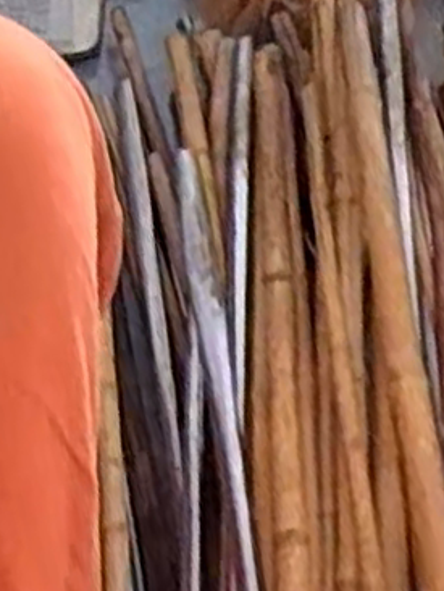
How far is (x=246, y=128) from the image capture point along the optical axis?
0.870m

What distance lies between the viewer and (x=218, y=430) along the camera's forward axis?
0.768m

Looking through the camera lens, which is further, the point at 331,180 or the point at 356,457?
the point at 331,180

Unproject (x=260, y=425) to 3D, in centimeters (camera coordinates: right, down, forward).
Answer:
(2.5, 8.7, 73.9)

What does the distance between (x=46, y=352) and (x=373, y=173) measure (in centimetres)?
44.0

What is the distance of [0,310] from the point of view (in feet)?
1.217

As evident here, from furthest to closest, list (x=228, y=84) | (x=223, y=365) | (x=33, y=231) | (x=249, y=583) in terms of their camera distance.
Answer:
(x=228, y=84), (x=223, y=365), (x=249, y=583), (x=33, y=231)

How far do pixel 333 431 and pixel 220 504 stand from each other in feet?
0.305

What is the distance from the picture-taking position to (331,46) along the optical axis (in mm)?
884

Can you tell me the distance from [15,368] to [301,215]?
47.2 centimetres

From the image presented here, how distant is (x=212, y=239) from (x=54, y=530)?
1.383ft

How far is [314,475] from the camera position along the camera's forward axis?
71.3cm

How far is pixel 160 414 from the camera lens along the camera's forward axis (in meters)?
0.815

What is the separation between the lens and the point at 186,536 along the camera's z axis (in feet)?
2.493

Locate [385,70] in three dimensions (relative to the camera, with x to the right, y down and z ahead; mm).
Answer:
(125, -173, 814)

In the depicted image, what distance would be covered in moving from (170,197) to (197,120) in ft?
0.333

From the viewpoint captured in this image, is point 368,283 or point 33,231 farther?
point 368,283

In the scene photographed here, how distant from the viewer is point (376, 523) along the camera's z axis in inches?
26.87

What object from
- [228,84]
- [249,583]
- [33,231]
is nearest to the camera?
[33,231]

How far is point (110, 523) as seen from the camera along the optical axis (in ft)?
2.446

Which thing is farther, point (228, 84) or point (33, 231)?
point (228, 84)

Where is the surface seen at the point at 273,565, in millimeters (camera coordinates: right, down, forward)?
(29, 160, 665)

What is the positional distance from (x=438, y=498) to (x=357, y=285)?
163 millimetres
